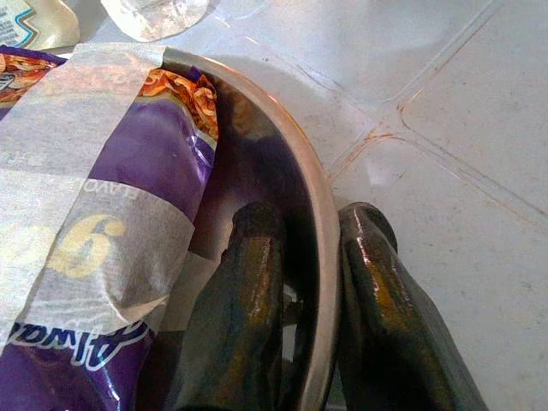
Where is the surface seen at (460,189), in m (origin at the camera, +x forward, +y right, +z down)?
(0.110, 0.059, -0.004)

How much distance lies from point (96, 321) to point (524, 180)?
124 mm

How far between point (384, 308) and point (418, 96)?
98 millimetres

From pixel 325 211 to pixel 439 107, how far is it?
7.3cm

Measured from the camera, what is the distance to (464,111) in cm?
12.4

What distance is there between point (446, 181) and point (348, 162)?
0.032 m

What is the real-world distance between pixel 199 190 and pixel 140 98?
0.036m

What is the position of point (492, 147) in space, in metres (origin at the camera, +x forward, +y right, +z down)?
(0.114, 0.072, -0.018)

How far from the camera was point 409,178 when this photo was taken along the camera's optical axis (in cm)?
11.7

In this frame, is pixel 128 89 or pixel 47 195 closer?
pixel 47 195

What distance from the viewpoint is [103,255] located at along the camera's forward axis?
0.272 feet

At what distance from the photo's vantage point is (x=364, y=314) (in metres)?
0.064

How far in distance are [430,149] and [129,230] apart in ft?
0.325

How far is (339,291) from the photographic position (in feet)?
0.248

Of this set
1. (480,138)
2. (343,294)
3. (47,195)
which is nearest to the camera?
(343,294)

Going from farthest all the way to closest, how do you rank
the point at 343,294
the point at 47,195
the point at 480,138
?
the point at 480,138 > the point at 47,195 > the point at 343,294

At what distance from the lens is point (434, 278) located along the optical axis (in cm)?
9.9

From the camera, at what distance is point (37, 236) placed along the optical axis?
9.0cm

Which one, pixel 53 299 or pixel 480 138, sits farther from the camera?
pixel 480 138

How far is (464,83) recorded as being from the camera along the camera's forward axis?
0.129 meters

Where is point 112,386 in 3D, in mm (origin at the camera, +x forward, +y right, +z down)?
(76, -35, 40)

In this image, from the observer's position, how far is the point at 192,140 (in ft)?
0.351

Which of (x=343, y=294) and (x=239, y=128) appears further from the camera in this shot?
(x=239, y=128)
